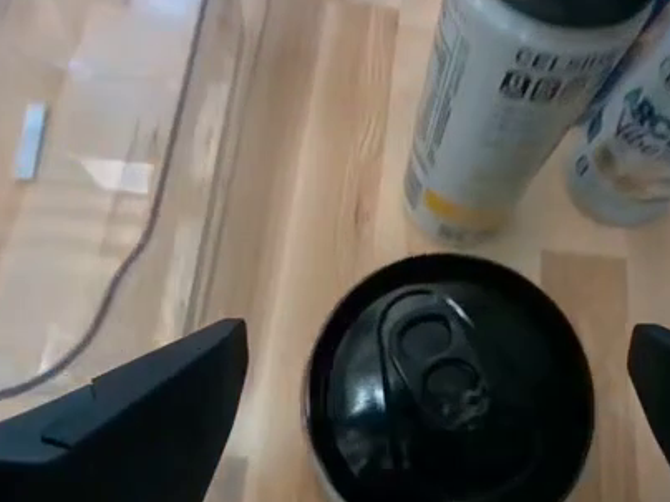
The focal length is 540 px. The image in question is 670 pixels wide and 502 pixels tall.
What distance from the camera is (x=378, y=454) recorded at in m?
0.114

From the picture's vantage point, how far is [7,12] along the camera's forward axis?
1.053ft

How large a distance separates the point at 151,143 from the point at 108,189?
0.107 feet

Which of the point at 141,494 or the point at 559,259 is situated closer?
the point at 141,494

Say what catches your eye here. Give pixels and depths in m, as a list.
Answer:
- black-topped can (448, 386): 0.118 m

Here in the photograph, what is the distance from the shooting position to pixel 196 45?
314mm

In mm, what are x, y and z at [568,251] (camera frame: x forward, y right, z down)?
(273, 123, 0)

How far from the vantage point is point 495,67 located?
148 mm

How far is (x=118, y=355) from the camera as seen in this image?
0.257 meters

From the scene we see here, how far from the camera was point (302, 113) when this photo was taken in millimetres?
300

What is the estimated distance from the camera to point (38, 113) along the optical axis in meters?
0.299

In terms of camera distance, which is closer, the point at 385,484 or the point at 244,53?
the point at 385,484

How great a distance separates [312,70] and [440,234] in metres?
0.123

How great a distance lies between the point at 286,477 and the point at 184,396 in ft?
0.567

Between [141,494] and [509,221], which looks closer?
[141,494]

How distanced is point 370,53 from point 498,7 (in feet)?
0.617

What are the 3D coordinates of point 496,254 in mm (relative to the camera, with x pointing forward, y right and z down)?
(272, 84, 2)

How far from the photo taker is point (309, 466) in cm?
24.0
